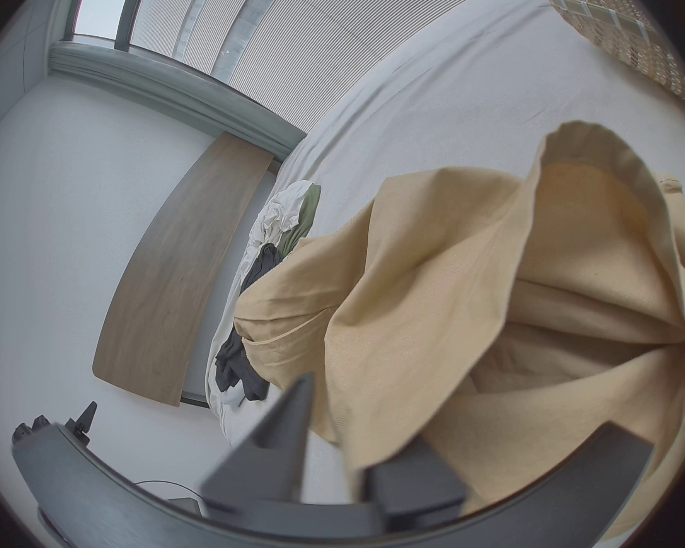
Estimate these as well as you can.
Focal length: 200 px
Of the surface at 223,321 and the surface at 453,143, the shallower in depth is the surface at 453,143.
Of the surface at 198,310 and the surface at 447,130, the shallower in depth is the surface at 447,130.
Of the surface at 422,216 and the surface at 183,346, the shallower in depth is the surface at 422,216.
